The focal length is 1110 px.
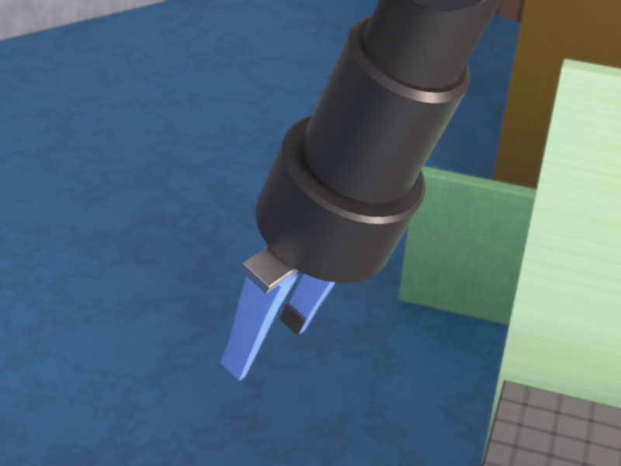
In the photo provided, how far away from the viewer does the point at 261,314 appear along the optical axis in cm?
55.8

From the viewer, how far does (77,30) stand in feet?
11.026

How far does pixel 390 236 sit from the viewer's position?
52.3 centimetres

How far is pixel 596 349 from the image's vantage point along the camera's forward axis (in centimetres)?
115.6

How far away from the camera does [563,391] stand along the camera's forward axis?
1194mm

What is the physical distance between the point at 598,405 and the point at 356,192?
1.844 ft

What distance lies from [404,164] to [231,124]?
2.424 metres

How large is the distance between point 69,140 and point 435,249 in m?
1.054

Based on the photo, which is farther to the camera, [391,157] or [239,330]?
[239,330]

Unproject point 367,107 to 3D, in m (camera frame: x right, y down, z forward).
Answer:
(0.024, -0.053, 0.472)

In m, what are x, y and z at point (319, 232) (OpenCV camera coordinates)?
(0.004, 0.000, 0.514)

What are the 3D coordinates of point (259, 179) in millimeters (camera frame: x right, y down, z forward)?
(-121, -127, 2650)

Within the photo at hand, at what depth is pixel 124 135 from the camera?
2.796 meters

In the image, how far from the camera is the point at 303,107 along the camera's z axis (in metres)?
3.011

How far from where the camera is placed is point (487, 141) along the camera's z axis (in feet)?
9.559

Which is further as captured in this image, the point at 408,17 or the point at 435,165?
the point at 435,165

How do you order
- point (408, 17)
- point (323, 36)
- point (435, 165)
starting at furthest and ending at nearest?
point (323, 36) → point (435, 165) → point (408, 17)

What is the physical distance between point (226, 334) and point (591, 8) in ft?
3.290

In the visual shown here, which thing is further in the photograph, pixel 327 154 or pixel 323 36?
pixel 323 36

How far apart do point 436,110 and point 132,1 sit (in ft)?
10.508

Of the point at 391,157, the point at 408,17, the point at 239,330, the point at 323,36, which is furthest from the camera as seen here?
the point at 323,36

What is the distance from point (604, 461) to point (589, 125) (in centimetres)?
31.4

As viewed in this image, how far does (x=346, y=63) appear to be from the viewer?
0.475 metres
